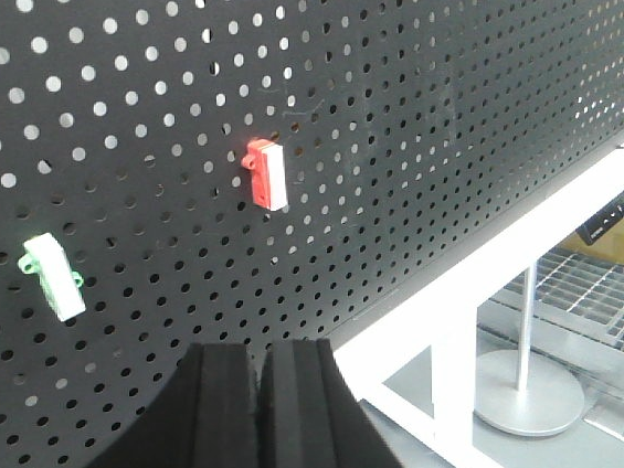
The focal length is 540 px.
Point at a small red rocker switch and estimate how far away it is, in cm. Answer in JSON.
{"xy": [267, 174], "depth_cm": 29.9}
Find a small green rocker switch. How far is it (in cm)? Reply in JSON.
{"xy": [55, 276], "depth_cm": 24.7}
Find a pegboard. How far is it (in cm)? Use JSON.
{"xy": [359, 144], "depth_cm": 36.6}
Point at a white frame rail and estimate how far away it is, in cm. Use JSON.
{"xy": [492, 276], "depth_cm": 49.5}
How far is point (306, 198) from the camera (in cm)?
35.5
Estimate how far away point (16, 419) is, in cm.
27.8
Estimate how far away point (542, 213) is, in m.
0.549
